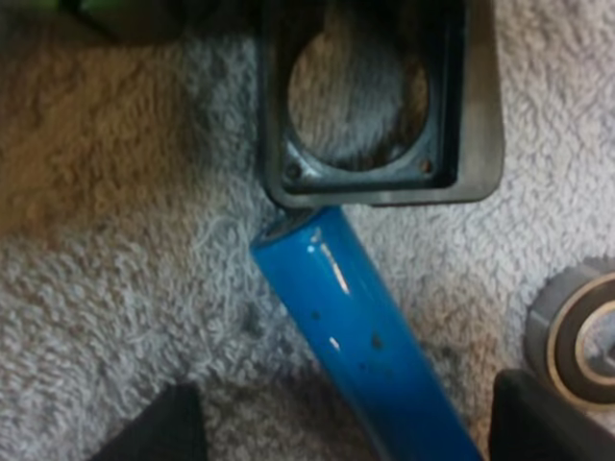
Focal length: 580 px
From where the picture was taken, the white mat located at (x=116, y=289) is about 11 centimeters away.
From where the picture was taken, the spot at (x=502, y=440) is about 10 centimeters away.
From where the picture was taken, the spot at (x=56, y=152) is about 10 centimeters away.
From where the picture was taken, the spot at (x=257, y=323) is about 11 centimeters away.
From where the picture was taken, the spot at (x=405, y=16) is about 10 centimeters away.
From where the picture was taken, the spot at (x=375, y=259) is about 12 centimeters away.
